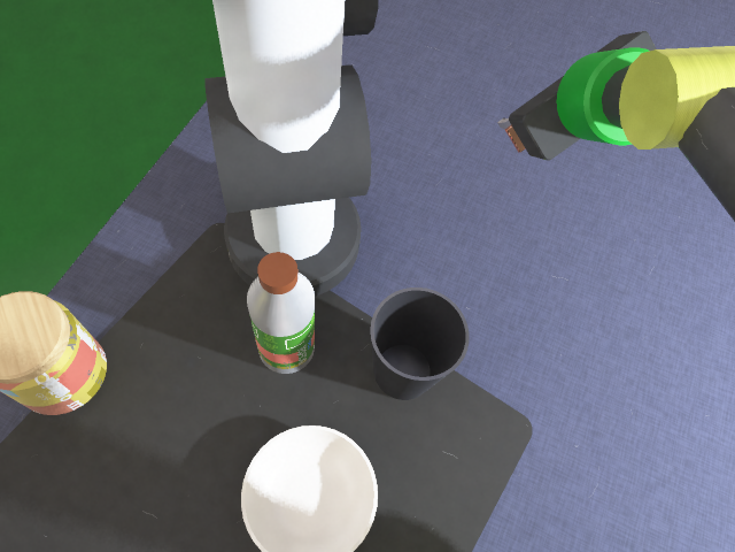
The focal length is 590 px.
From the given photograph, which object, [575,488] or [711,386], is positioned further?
[711,386]

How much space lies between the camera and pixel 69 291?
605mm

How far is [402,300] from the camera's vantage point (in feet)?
1.729

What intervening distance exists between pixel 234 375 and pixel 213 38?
5.206ft

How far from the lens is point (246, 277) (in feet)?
1.980

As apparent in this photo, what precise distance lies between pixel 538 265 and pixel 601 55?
286 millimetres

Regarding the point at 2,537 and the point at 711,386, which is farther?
the point at 711,386

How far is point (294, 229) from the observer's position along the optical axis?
54.8cm

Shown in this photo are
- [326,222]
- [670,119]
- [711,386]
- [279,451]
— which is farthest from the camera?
[711,386]

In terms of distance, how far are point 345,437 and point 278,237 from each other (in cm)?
19.5

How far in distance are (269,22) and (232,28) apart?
30 millimetres

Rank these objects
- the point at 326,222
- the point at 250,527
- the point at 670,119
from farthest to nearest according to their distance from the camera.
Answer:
the point at 326,222 → the point at 250,527 → the point at 670,119

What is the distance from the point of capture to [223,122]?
43.7 cm

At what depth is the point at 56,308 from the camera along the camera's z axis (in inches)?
18.97

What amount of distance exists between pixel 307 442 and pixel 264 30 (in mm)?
351

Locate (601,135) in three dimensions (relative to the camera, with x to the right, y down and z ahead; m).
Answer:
(0.167, -0.101, 0.421)

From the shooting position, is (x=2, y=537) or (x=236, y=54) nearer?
(x=236, y=54)

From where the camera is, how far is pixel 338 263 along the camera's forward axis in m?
0.602

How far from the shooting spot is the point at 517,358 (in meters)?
0.612

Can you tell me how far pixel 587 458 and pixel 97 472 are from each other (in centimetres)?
45.7

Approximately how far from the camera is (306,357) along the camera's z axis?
56.4 centimetres

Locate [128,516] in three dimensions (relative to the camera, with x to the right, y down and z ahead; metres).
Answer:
(-0.208, 0.209, 0.512)

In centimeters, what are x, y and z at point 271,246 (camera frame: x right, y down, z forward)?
(-9.5, -2.9, 58.6)
